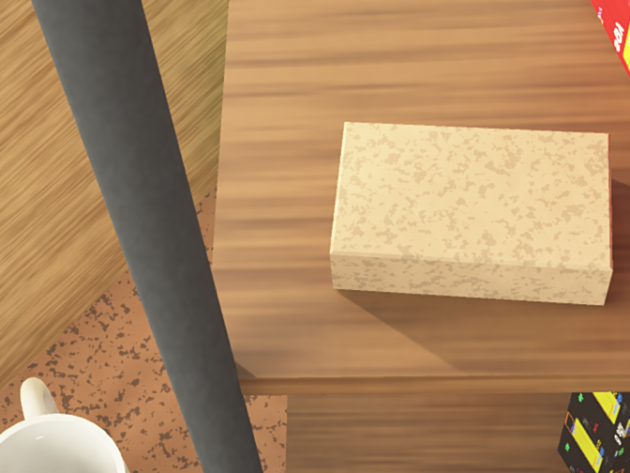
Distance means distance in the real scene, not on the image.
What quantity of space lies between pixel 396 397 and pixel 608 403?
0.453ft

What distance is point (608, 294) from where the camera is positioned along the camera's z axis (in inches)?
14.47

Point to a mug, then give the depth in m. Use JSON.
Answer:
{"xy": [50, 441], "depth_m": 0.567}

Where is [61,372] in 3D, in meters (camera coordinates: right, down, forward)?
(-0.132, 0.070, 0.665)

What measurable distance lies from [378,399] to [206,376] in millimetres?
302

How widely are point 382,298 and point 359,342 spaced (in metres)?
0.015

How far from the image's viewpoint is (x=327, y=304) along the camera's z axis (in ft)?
1.218

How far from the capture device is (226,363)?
1.128ft

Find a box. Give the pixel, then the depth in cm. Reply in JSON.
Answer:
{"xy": [473, 213], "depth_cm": 36.0}

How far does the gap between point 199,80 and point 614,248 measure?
317 millimetres

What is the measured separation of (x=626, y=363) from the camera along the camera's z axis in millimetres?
356

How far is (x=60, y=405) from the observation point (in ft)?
2.148

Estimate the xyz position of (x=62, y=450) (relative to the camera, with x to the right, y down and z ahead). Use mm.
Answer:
(-114, 96, 576)

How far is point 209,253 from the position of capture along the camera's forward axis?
69.7 centimetres

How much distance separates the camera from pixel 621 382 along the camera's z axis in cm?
35.9

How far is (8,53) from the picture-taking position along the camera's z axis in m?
0.520
